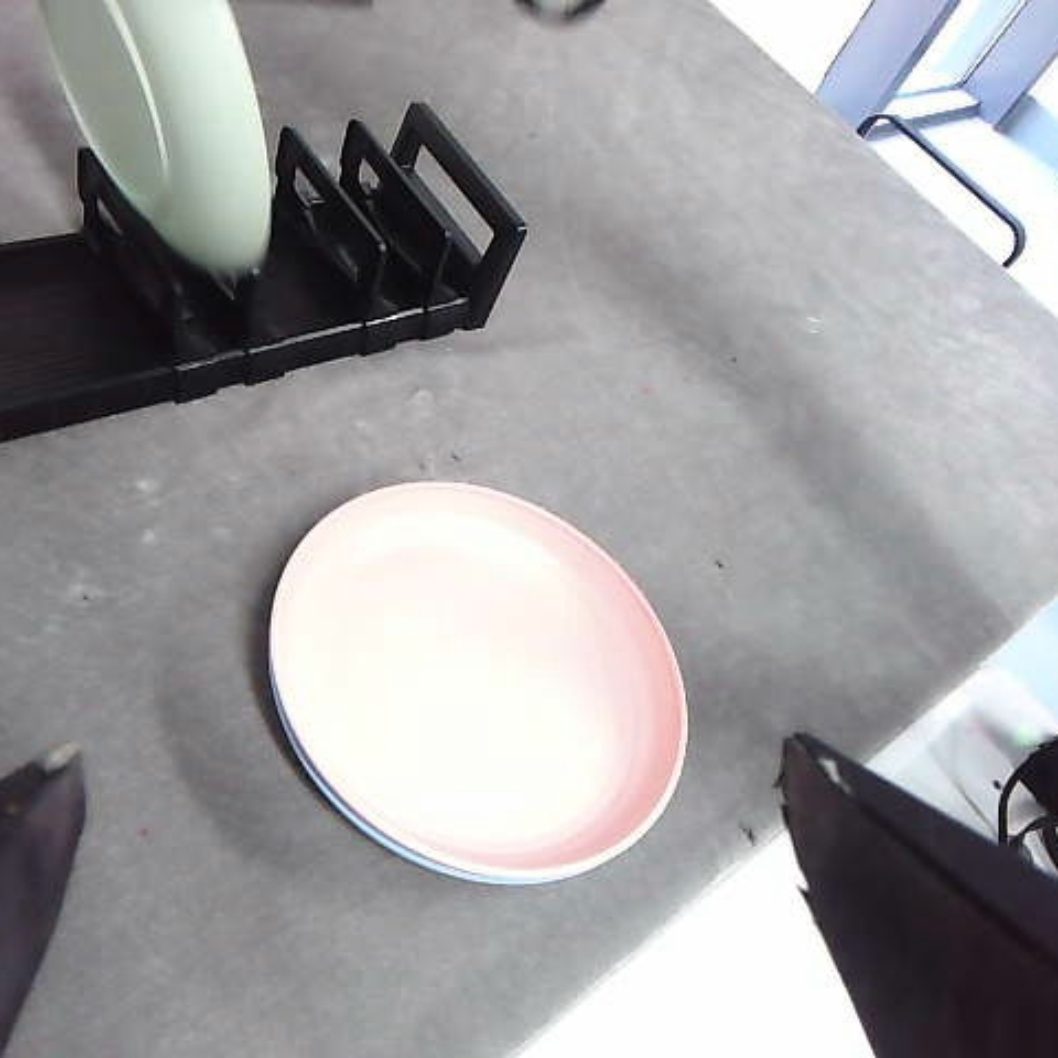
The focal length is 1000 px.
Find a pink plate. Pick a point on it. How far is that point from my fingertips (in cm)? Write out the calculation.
Where the fingertips would meet: pixel (443, 771), depth ~ 12.3 cm
Pink plate: pixel (474, 673), depth ~ 48.6 cm
Ahead = object depth - fingertip depth = 48.6 - 12.3 = 36.3 cm
Right of the fingertips ~ 1.8 cm
Down from the fingertips ~ 4.0 cm
Total distance = sqrt(ahead**2 + right**2 + down**2) = sqrt(36.3**2 + 1.8**2 + 4.0**2) = 36.6 cm
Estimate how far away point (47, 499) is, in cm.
47.1
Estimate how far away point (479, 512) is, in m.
0.534
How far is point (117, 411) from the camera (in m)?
0.510
